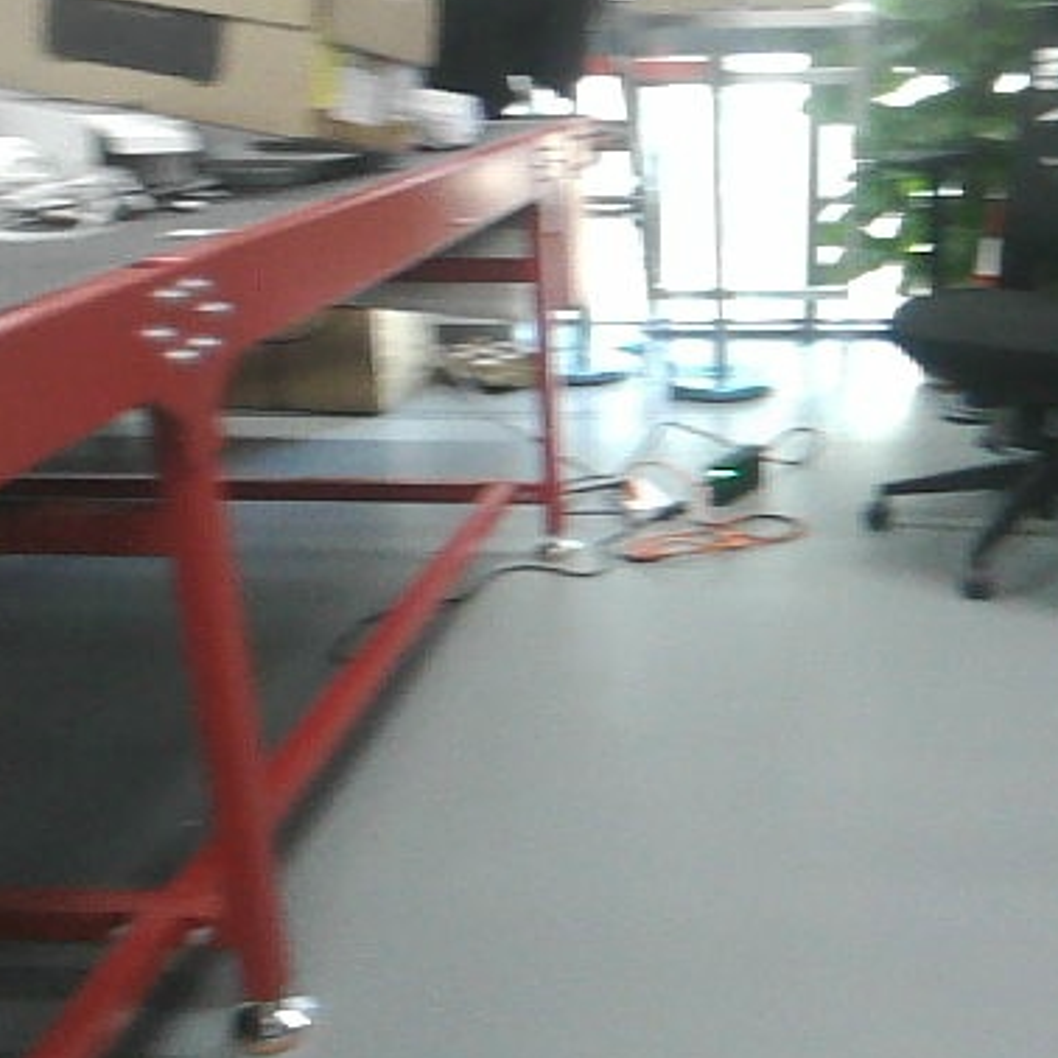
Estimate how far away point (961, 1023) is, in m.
1.457
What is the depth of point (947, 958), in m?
1.561
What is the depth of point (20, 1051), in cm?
144.5
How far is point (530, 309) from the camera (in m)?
2.532
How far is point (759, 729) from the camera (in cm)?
209.4
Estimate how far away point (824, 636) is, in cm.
240.2
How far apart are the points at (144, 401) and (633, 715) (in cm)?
111.1
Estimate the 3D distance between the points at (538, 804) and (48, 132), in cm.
102.9
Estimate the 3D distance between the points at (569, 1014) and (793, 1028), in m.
0.244
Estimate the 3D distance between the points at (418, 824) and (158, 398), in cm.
86.3
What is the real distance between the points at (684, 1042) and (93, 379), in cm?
85.9
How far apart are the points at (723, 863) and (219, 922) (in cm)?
63.1
